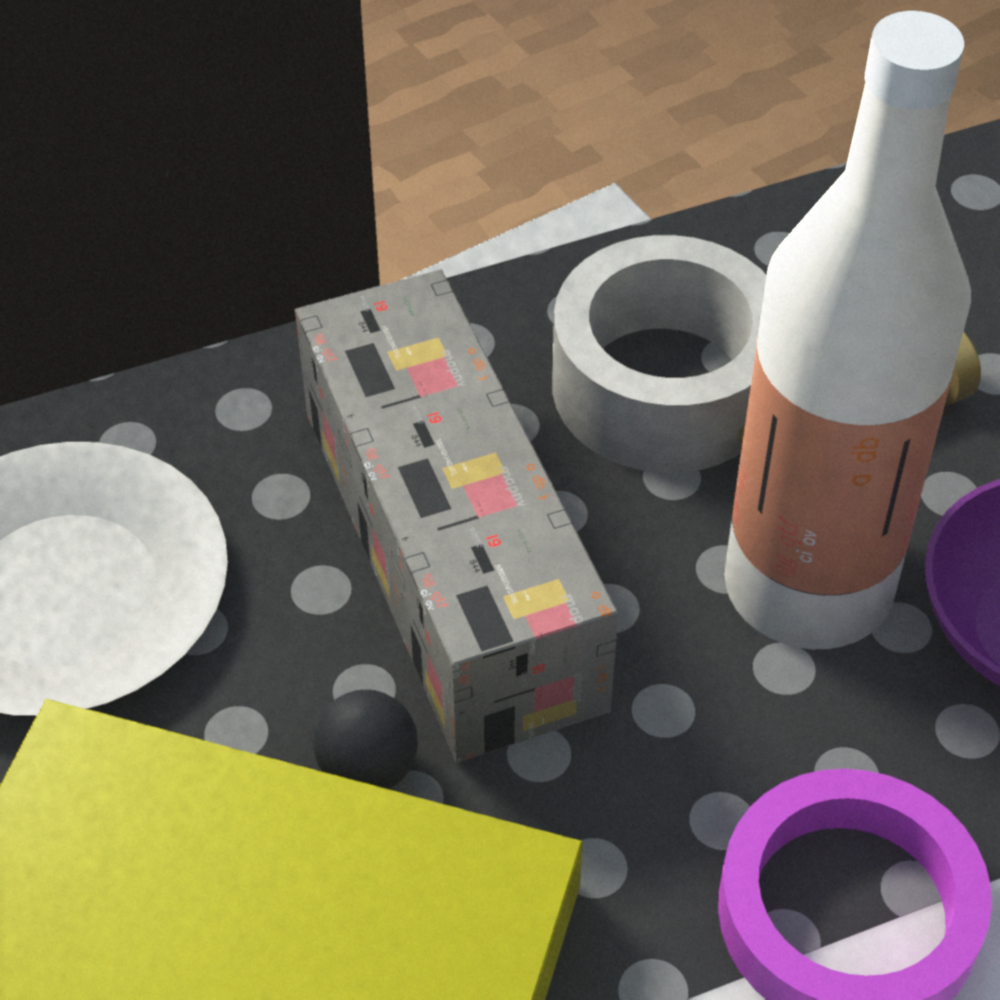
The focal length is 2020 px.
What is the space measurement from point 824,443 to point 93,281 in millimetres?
680

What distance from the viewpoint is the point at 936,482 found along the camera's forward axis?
3.073ft

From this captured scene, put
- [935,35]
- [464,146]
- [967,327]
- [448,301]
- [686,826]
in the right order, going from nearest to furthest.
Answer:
[935,35]
[686,826]
[448,301]
[967,327]
[464,146]

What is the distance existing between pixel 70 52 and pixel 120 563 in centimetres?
41.0

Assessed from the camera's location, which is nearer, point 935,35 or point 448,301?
point 935,35

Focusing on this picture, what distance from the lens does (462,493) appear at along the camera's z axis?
838 mm

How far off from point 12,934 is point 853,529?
362 mm

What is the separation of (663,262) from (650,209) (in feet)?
4.45

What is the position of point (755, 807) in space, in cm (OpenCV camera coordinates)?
(10.1, 12.2, 80.3)

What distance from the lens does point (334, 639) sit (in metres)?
0.88

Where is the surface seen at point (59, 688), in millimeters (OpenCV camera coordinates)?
(-186, 79, 852)

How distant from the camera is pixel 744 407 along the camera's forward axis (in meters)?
0.92

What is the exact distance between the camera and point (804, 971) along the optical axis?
759 millimetres

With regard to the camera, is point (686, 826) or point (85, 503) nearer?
point (686, 826)

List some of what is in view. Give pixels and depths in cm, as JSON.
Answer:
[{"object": "box", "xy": [456, 516], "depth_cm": 83.0}]

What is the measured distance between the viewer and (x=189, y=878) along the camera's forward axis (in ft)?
2.52

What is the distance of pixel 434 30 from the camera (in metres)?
2.49

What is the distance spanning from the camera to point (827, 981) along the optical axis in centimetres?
75.7
